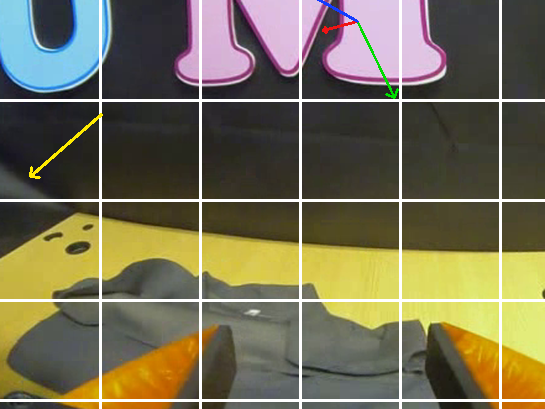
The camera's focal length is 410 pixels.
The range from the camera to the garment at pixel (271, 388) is 403 mm.
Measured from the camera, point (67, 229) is 813 mm away.
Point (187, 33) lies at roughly 493 mm from the camera.
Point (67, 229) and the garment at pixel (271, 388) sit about 636 mm from each other.
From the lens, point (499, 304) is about 461 mm away.
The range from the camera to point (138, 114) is 600 mm.
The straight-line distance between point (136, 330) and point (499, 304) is 502 mm.
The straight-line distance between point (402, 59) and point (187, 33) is 295 mm.
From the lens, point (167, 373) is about 119 mm away.
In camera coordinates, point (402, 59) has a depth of 434 mm.
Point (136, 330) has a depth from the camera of 515 mm.
